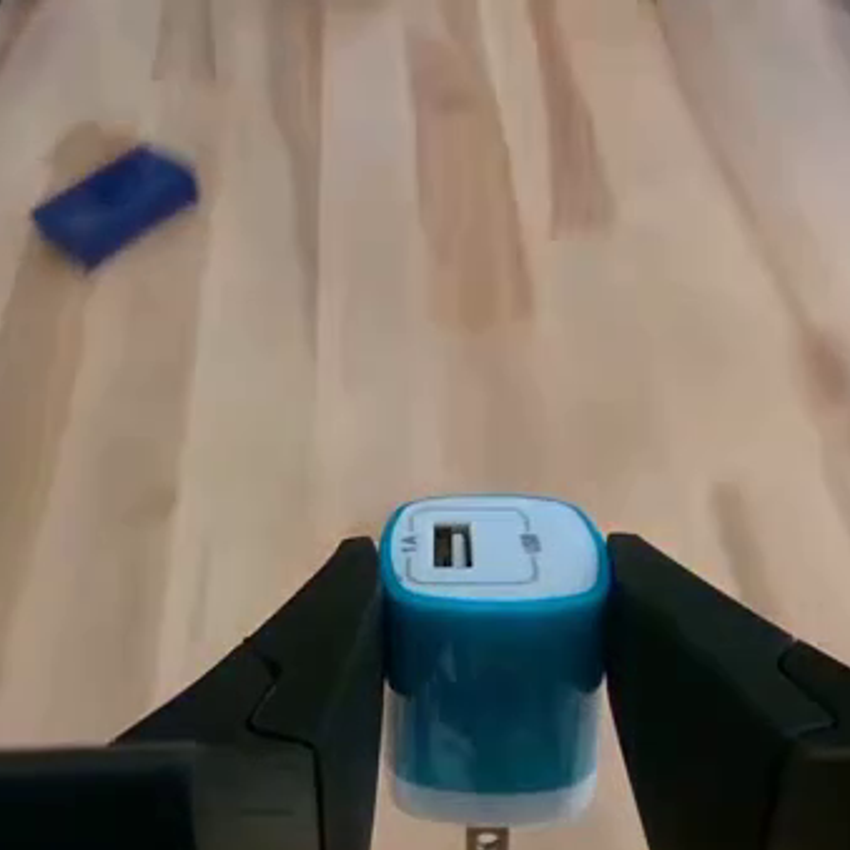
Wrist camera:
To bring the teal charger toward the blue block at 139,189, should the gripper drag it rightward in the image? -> No.
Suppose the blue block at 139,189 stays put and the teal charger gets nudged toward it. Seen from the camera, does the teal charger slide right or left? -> Left.
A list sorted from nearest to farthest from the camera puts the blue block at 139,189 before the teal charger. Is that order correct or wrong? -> Wrong.
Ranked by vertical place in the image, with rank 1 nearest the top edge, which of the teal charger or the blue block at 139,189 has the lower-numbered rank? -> The blue block.
